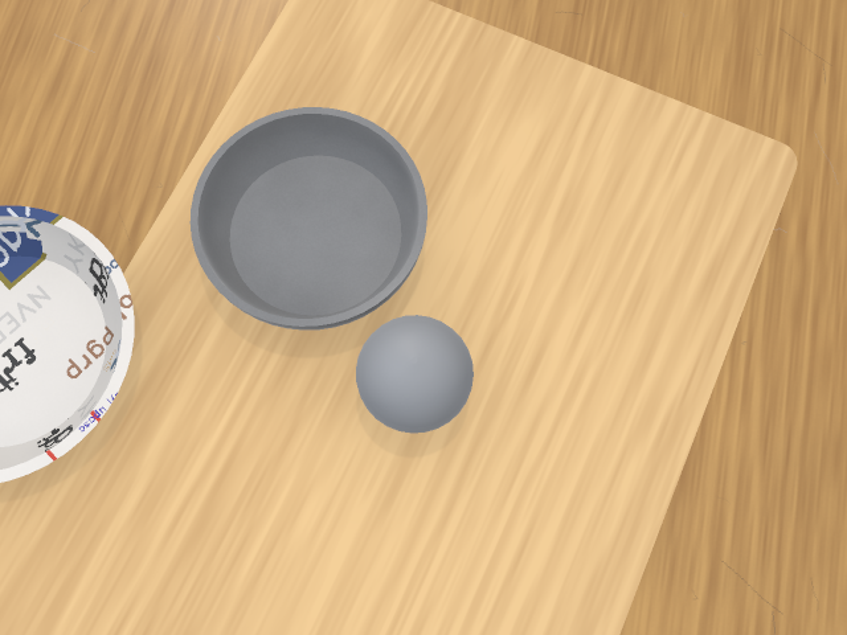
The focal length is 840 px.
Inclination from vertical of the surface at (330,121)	8°
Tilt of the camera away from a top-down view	16°
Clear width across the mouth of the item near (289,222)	7.8 centimetres
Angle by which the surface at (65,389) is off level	0°
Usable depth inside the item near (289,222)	2.0 centimetres
